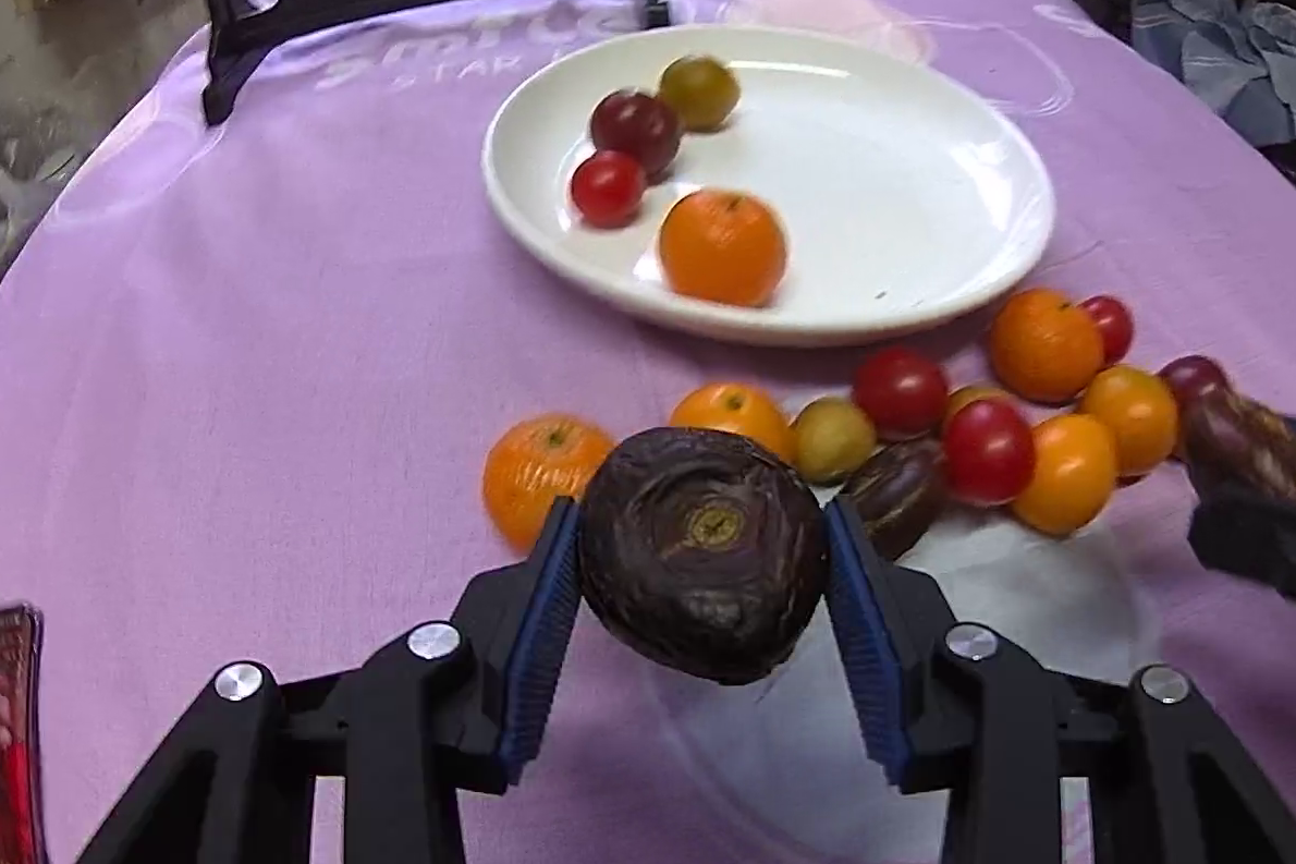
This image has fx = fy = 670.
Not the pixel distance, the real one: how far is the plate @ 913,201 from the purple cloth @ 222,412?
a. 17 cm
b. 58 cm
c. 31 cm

c

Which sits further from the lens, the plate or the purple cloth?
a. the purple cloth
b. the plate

b

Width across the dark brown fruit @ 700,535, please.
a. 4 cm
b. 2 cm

a

